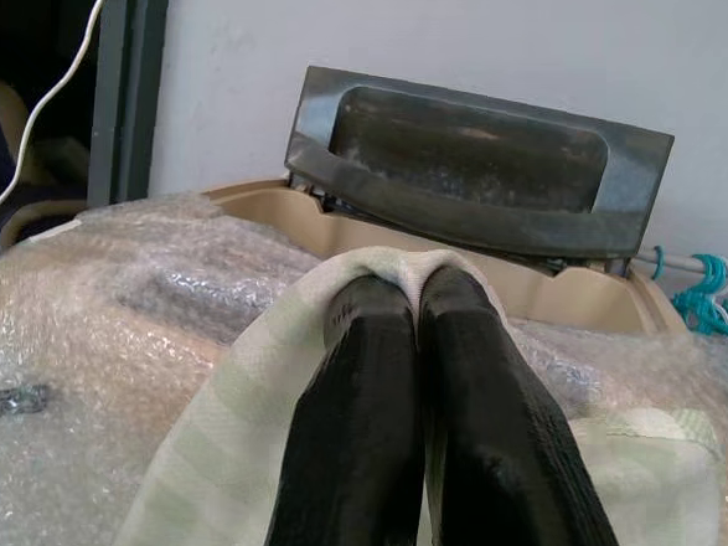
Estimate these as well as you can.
[request] How far away from the viewer does the surface at [104, 68] sit?
[reply] About 75.2 centimetres from the camera.
[request] Which of the surface at [681, 66] and the surface at [174, 179] is at the greater distance from the camera?
[reply] The surface at [174, 179], by depth.
[request] What's the distance from my viewpoint to the surface at [114, 236]?
[reply] 34.6 centimetres, roughly.
[request] in the picture how much farther away the surface at [174, 211] is than the surface at [31, 499]
[reply] by 9.0 centimetres
[request] What's the camera depth reading for the surface at [184, 31]?
[reply] Looks like 76.1 centimetres.
[request] Say how far the surface at [174, 179] is from the surface at [104, 68].
[reply] I'd say 19.1 centimetres.
